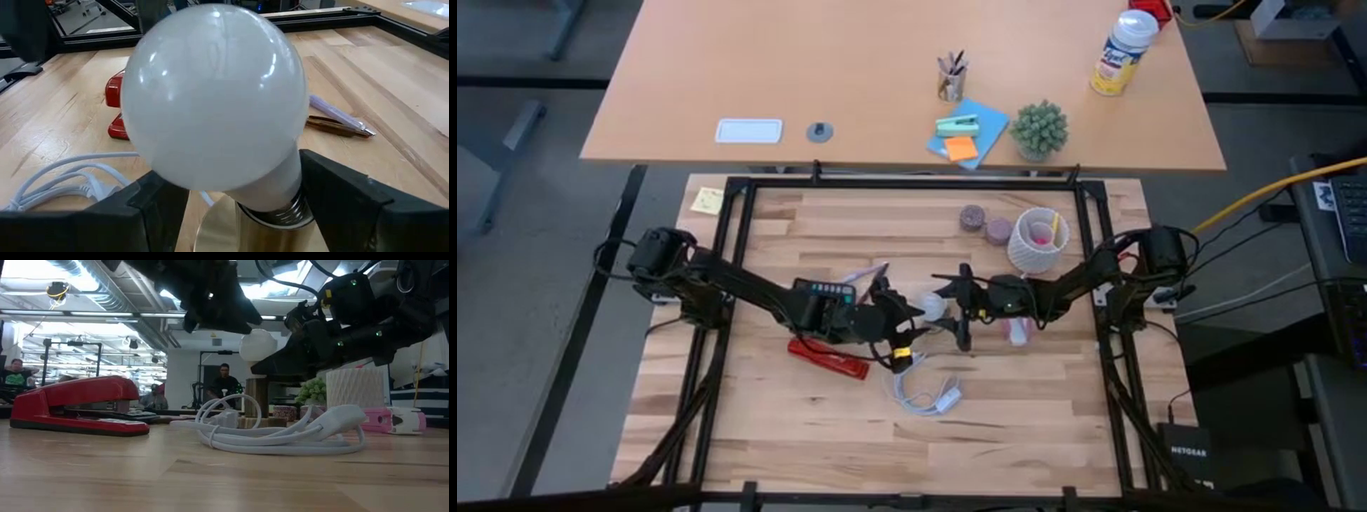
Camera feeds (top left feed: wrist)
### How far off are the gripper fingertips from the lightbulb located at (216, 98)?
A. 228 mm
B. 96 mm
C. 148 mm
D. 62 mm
D

